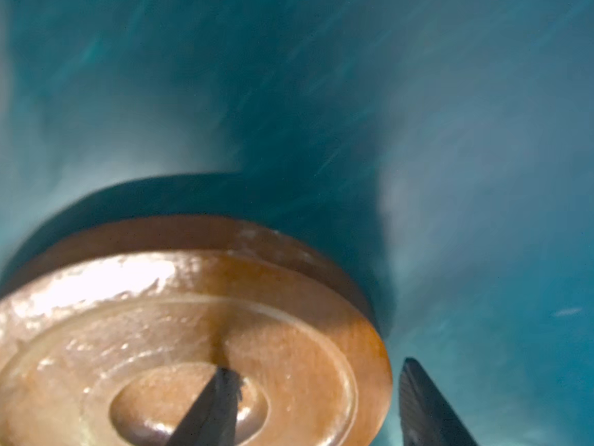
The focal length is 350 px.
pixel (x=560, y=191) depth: 8.6cm.
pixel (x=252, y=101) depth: 6.5cm.
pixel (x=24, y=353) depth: 8.1cm.
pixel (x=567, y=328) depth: 11.7cm.
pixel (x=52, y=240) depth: 7.8cm.
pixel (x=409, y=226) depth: 8.6cm.
